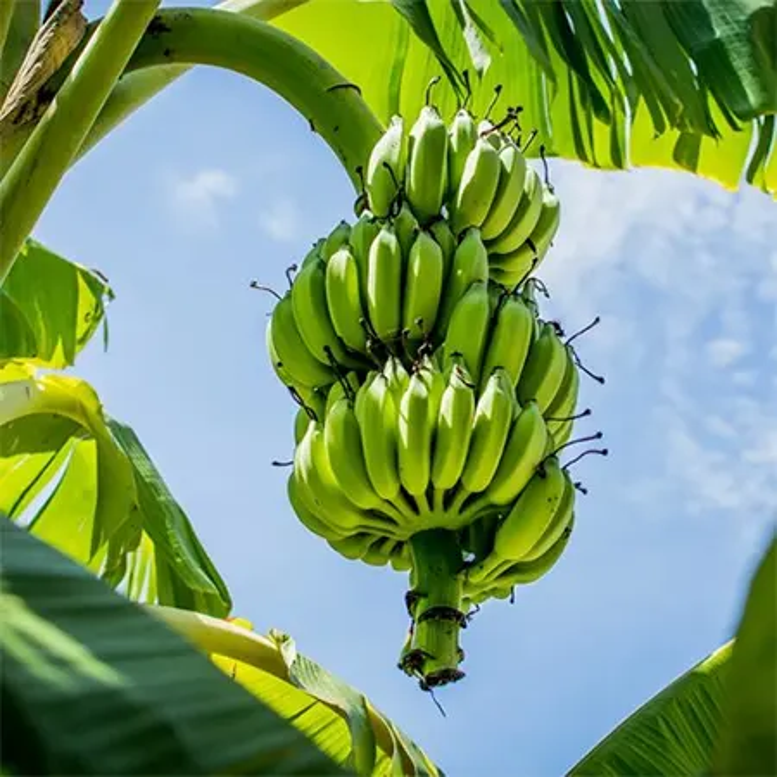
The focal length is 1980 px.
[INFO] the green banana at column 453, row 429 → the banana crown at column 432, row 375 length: 0.06 m.
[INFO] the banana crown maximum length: 0.56 m.
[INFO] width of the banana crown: 0.29 m.
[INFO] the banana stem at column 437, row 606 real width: 0.04 m.
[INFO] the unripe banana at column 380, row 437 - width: 0.03 m.
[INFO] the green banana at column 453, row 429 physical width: 0.03 m.
